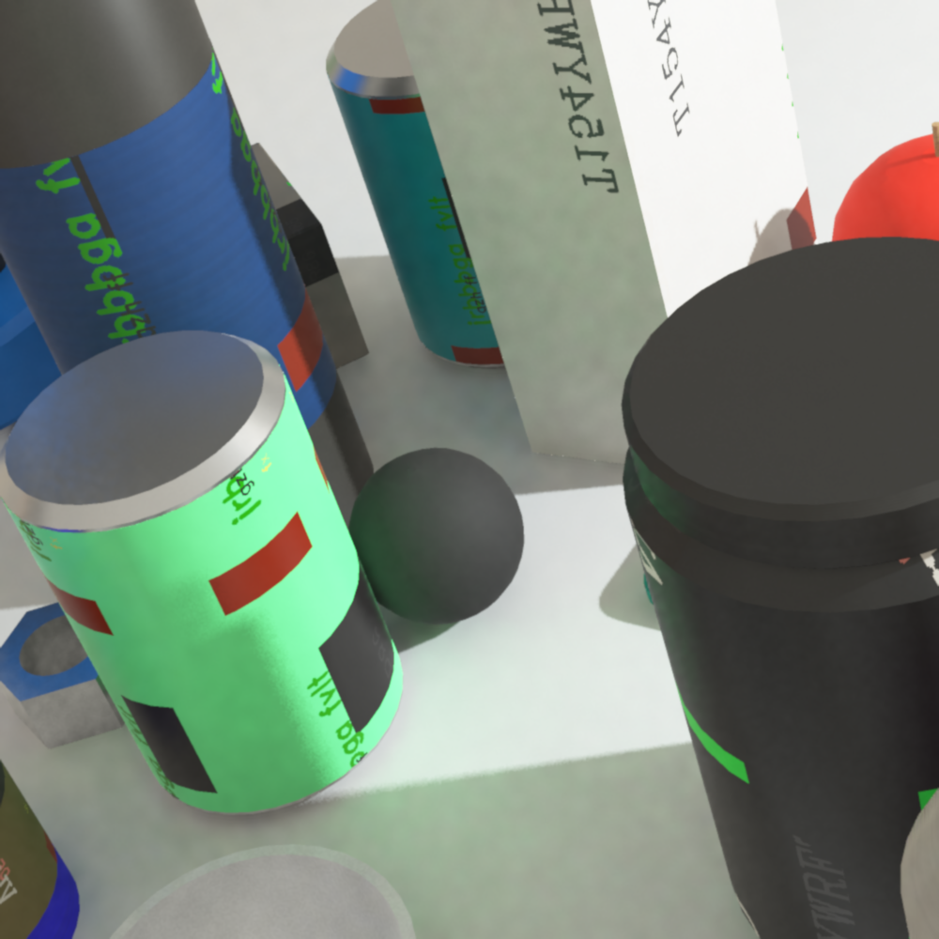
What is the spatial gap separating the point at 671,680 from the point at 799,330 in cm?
16.2

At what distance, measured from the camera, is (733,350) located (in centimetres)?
35.4

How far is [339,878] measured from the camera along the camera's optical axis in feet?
1.447

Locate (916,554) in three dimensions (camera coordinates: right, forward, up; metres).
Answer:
(0.076, 0.319, -0.014)

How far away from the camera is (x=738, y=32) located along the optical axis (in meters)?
0.535

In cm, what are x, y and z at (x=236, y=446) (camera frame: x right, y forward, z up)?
(-5.4, 43.5, 0.5)

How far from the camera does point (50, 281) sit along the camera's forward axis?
507mm

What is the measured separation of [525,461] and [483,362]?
50 millimetres

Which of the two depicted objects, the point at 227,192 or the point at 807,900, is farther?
the point at 227,192

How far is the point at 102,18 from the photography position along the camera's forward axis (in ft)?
1.522

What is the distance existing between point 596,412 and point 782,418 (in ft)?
0.727

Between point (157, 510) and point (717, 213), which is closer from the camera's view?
point (157, 510)

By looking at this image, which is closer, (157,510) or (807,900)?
(807,900)

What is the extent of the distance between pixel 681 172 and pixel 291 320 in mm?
118

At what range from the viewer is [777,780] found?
14.28 inches

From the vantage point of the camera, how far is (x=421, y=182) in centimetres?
57.4

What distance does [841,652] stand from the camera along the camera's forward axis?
0.330 m

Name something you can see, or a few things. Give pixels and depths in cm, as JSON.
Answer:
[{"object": "ball", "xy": [437, 535], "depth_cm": 50.0}]
